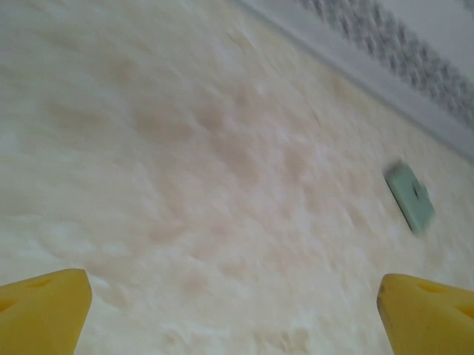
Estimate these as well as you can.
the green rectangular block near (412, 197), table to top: 17 mm
